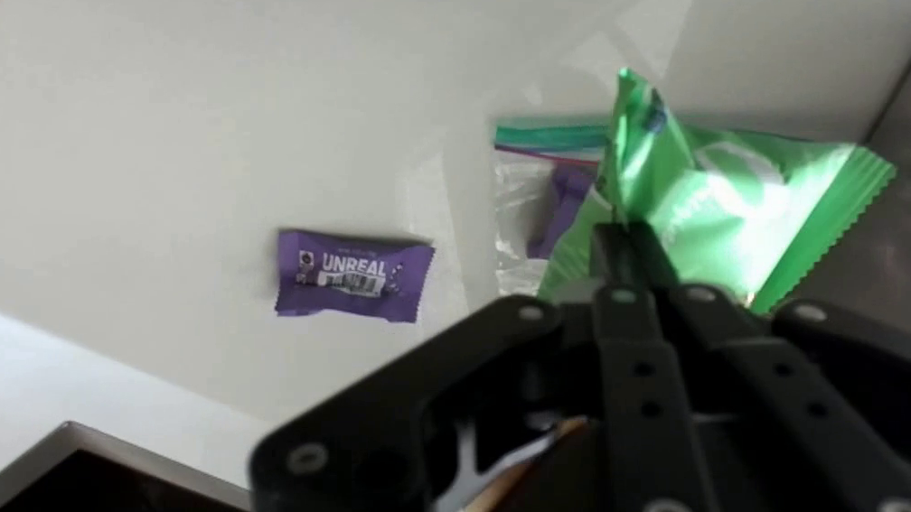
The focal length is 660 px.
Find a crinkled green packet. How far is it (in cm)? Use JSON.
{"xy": [731, 205], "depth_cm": 16.2}
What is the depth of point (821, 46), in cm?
30.3
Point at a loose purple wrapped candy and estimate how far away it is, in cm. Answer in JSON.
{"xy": [352, 275], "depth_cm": 32.1}
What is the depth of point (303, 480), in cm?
8.2
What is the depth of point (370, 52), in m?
0.268
